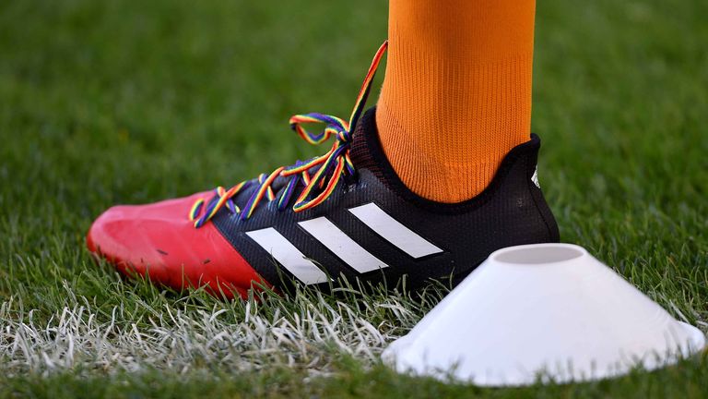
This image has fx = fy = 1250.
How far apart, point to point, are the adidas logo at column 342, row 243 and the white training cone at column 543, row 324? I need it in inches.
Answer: It's about 6.5 inches.
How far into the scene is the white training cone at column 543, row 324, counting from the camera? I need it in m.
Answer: About 0.675 metres.
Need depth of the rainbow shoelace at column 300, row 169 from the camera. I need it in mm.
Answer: Close to 822 millimetres.
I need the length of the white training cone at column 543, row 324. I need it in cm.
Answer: Roughly 17.3 centimetres at its longest.
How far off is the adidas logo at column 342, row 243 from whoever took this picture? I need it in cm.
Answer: The camera is 79.2 centimetres from the adidas logo at column 342, row 243.
